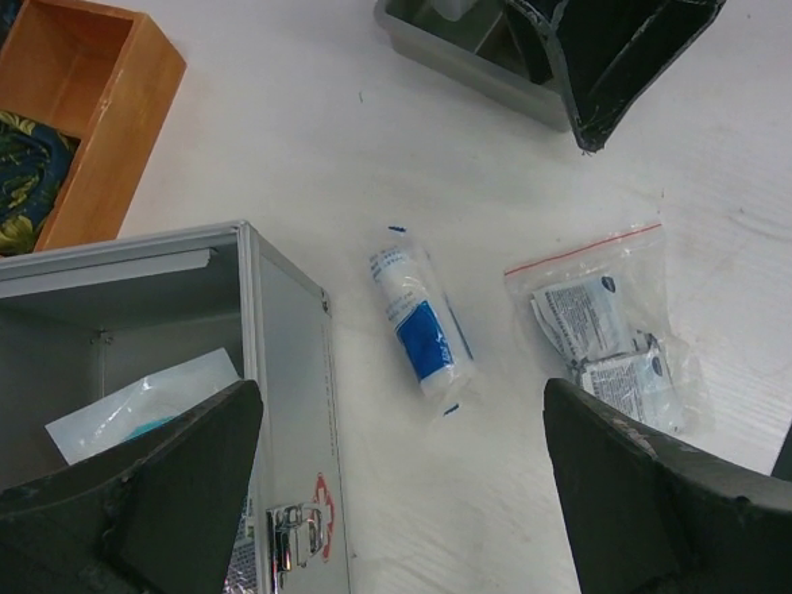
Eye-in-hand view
Checking: how far is the blue label near (421, 336) from my camera right now (m)? No need to be exact. Digits only.
0.28
Does the blue label near (421, 336) lie left or right of the jaws?
right
The gripper needs to line up with the metal latch; what side-to-side move does that take (m)? No need to be exact. Digits only. Use signs: + is right.
-0.04
Quick check: fingertips to the grey tray near (472, 50), along the approach axis, how far (m)? No need to be exact. Digits only.
0.24
Where does the grey tray near (472, 50) sit laterally compared with the fingertips (m)? No need to be exact. Digits only. Use signs: + is right.
+0.04
